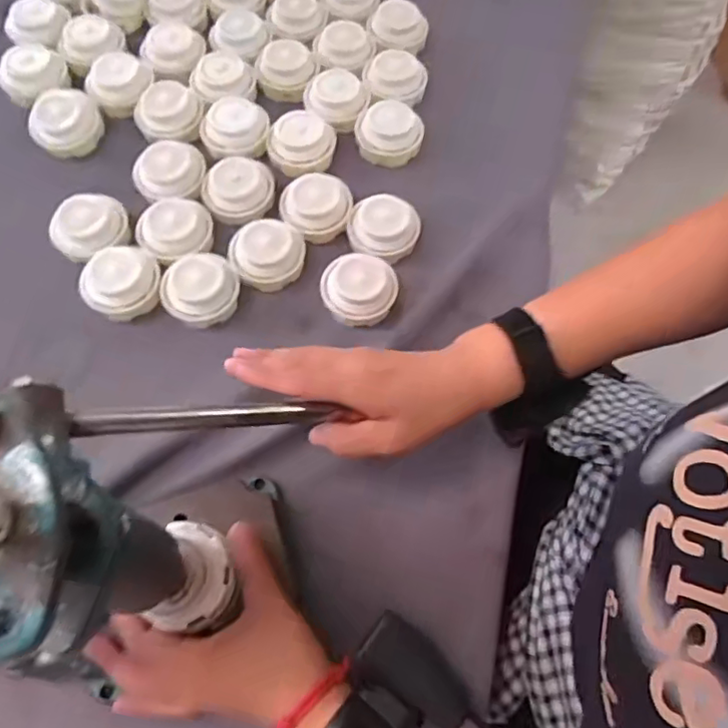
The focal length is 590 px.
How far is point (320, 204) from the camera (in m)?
0.51
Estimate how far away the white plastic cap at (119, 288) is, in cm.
48.9
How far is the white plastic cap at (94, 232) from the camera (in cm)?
51.3
